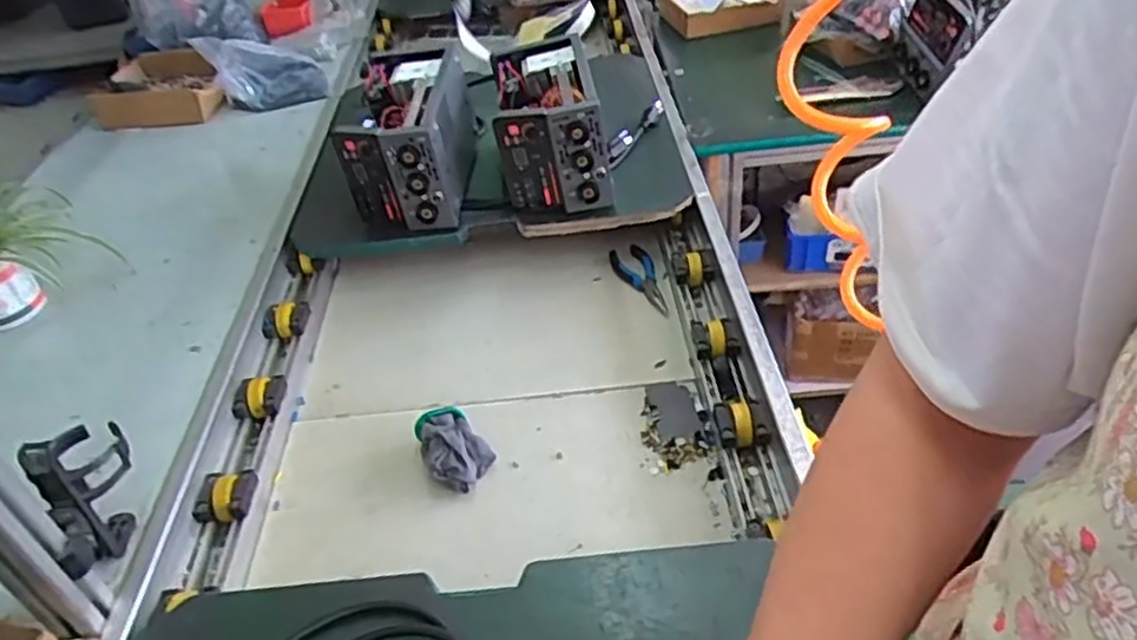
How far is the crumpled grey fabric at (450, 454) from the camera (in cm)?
89.0
